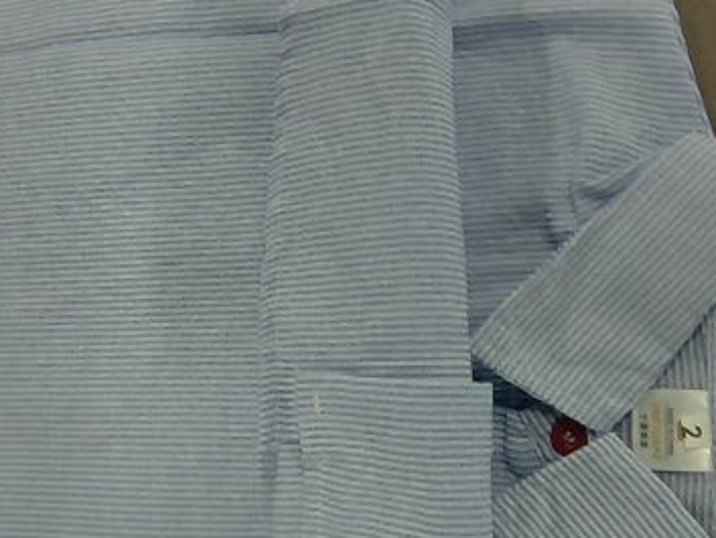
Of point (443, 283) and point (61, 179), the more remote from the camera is point (61, 179).
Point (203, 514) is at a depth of 295 millimeters.
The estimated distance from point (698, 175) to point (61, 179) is 210 millimeters.
